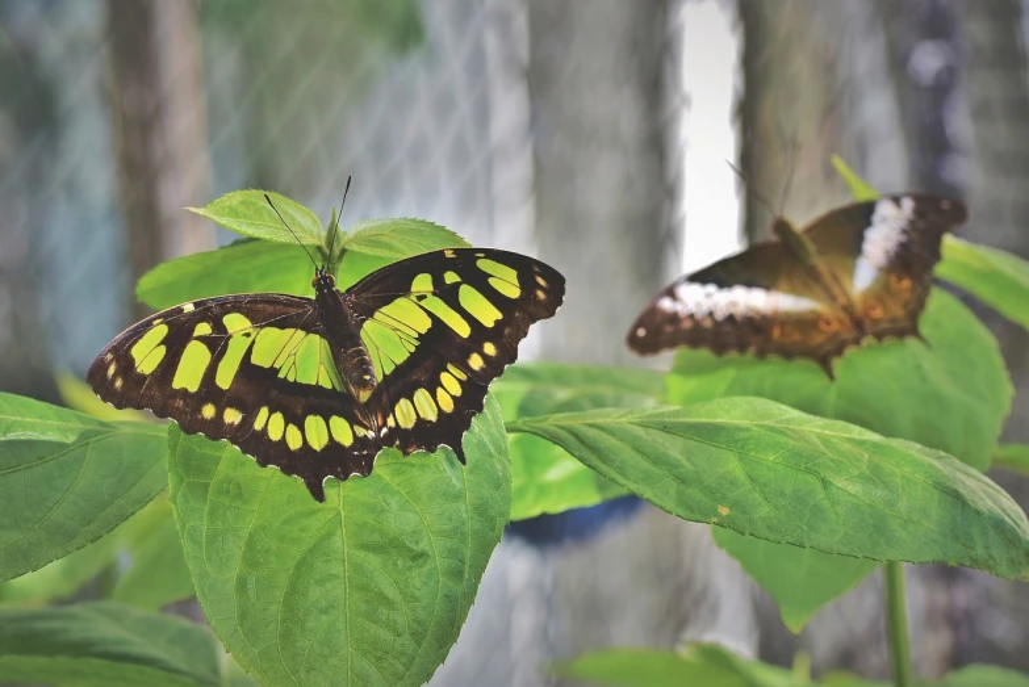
Query: In this picture, how far from the camera is the brown and white butterfly at pixel <810, 285>? I need it in inches. Roughly is fine. Number only.
Result: 10
Query: How far back from the lens is the green leaf at pixel <881, 382>? I need it in inches. Roughly is fine. Number only.
Result: 9
Query: How far apart, point to point, are the green and black butterfly at pixel <335, 359> and the green leaf at pixel <881, 382>? I need it in inches. Roughly is fine. Number only.
Result: 4
Query: What's the camera depth reading for the green and black butterfly at pixel <335, 359>? I need it in inches. Roughly is fine. Number only.
Result: 8
Query: Measure the brown and white butterfly at pixel <810, 285> to the point at <162, 373>, straight line. I need it in inches. Roughly is fine. Number only.
Result: 5
Query: what depth is the point at <479, 360> at
I need it in inches. Roughly is fine. Number only.
Result: 8
